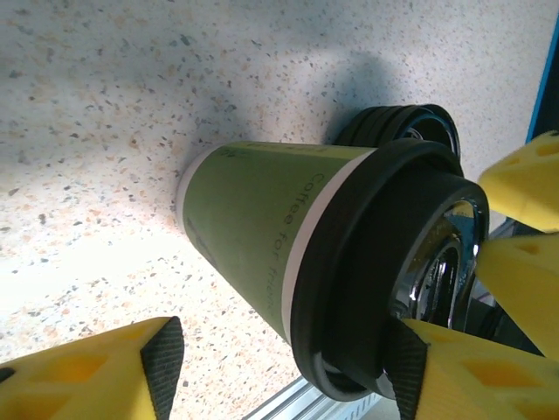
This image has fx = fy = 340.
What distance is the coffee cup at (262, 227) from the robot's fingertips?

3 cm away.

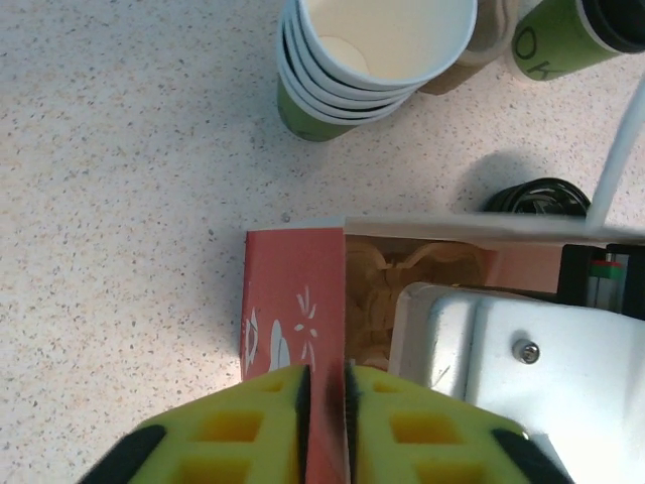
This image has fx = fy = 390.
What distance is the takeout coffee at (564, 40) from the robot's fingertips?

36 cm away.

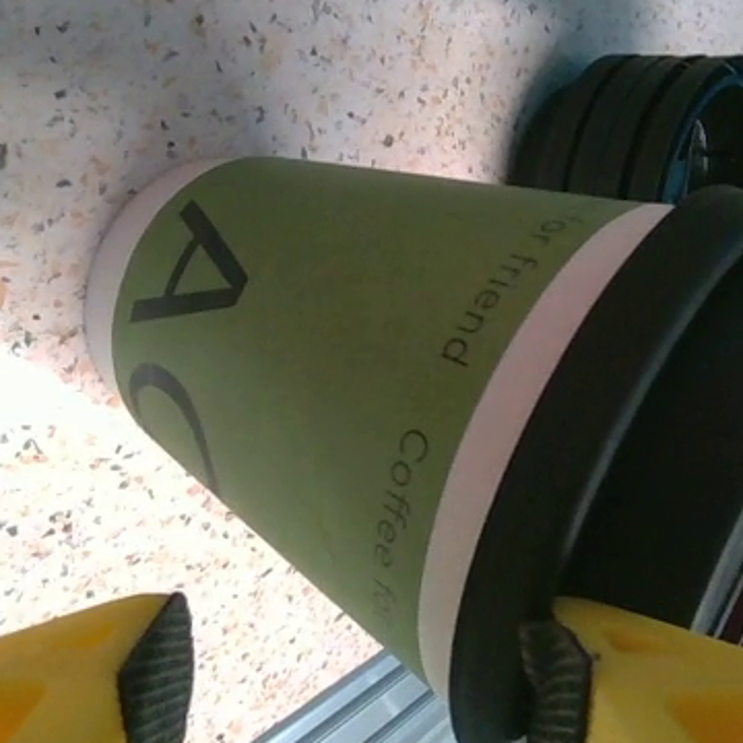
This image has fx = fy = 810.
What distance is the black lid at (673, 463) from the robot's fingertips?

4 cm away.

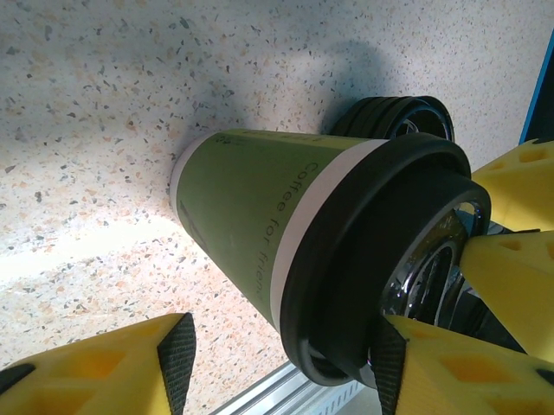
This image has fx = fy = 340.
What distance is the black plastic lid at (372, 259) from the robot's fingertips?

3 cm away.

